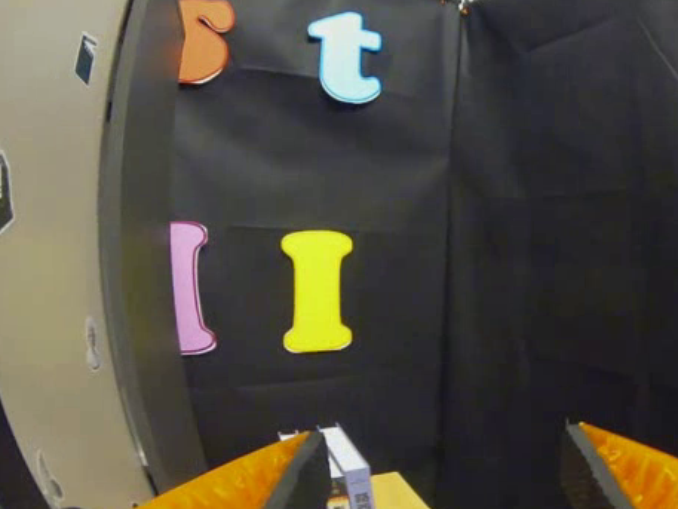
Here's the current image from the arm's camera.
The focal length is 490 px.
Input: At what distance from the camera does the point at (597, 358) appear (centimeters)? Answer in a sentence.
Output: From the lens, the point at (597, 358) is about 64.0 centimeters away.
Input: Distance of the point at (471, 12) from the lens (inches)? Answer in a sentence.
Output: The estimated depth of the point at (471, 12) from the camera is 38.3 inches.
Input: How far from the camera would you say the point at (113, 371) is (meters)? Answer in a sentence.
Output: The camera sees the point at (113, 371) at a depth of 0.367 meters.
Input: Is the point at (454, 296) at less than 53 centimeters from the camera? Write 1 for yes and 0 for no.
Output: 0
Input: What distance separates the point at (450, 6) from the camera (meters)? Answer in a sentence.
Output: Looking through the camera, the point at (450, 6) is about 1.028 meters away.
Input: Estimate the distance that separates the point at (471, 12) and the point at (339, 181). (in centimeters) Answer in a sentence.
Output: The actual distance between the point at (471, 12) and the point at (339, 181) is close to 57.3 centimeters.
